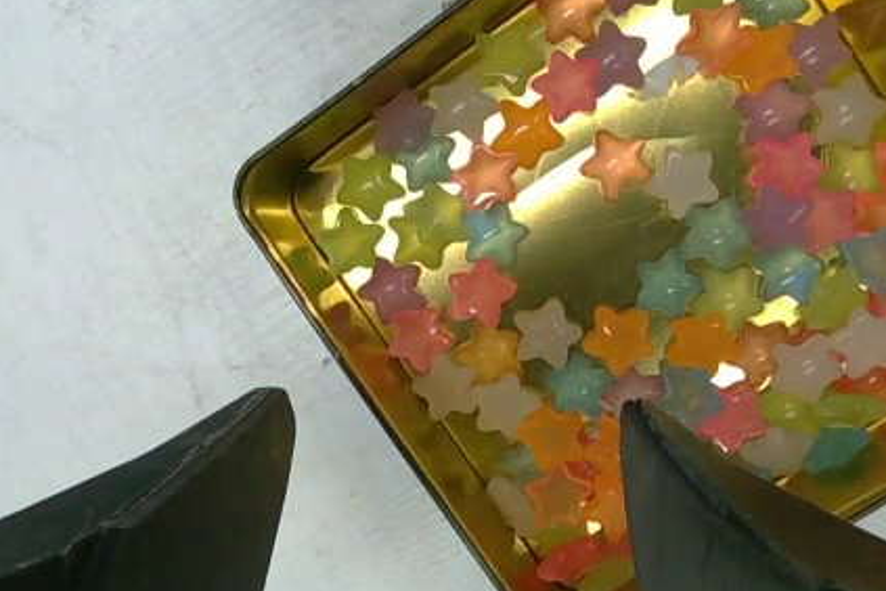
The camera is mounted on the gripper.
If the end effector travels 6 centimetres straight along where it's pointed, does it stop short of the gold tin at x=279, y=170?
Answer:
yes
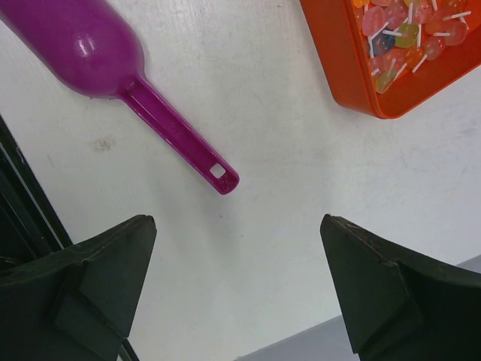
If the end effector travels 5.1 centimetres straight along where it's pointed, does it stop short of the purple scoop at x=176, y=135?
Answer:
yes
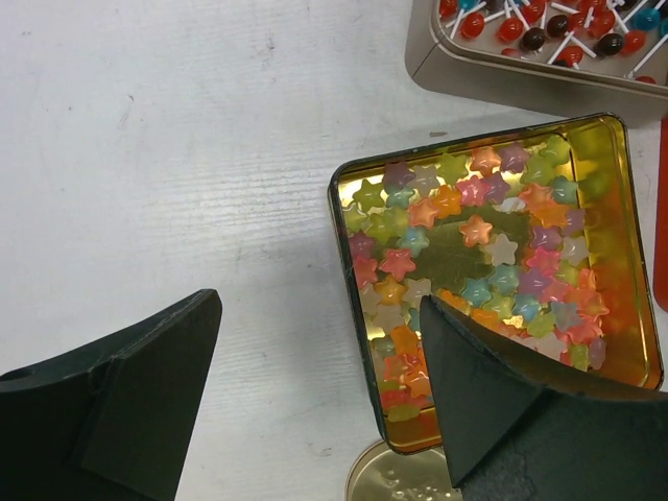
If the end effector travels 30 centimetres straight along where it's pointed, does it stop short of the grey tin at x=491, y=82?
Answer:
no
